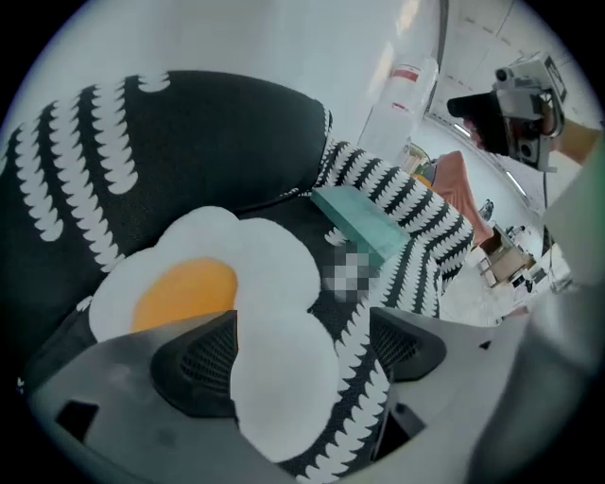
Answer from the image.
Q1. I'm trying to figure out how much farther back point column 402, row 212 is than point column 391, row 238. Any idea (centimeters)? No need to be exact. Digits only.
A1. 9

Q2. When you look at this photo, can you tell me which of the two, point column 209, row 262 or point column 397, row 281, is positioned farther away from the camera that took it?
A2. point column 397, row 281

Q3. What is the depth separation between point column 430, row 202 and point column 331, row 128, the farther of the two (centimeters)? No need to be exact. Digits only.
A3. 7

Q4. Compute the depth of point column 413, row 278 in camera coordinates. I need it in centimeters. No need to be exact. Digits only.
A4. 28

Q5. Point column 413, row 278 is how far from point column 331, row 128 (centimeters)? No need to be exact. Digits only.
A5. 51

